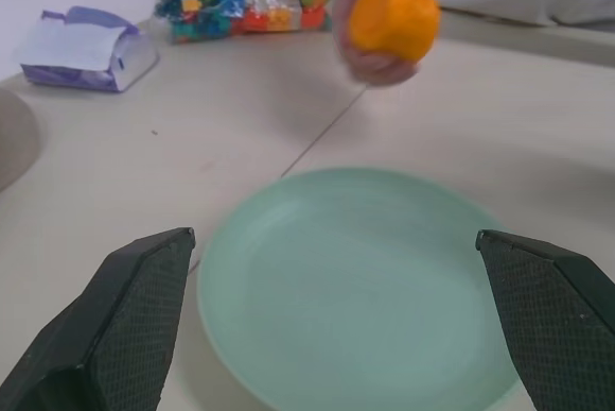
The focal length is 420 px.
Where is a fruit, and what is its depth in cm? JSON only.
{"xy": [393, 17], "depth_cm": 32.1}
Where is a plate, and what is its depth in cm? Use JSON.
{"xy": [356, 298], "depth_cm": 25.6}
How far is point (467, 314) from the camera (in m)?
0.242
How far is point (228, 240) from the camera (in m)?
0.283
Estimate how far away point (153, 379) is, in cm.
7.5
